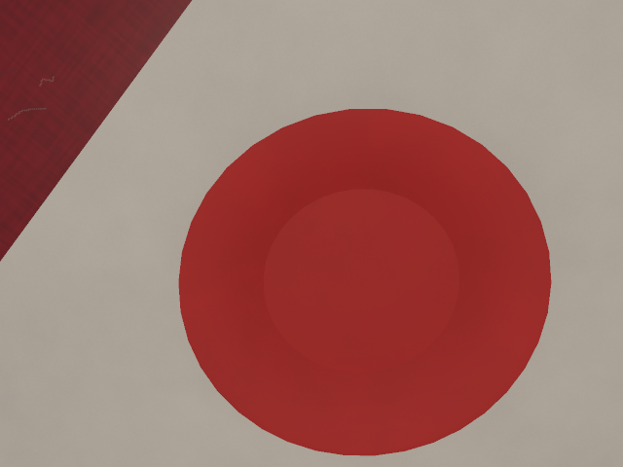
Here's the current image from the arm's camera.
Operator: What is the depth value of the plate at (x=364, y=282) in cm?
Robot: 23.9 cm.
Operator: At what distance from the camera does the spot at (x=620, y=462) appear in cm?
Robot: The camera is 26.6 cm from the spot at (x=620, y=462).
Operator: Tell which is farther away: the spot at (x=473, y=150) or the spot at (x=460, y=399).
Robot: The spot at (x=460, y=399) lies farther out.
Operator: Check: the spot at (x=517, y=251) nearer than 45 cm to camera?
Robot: yes
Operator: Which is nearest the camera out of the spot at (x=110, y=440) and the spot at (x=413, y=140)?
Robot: the spot at (x=413, y=140)
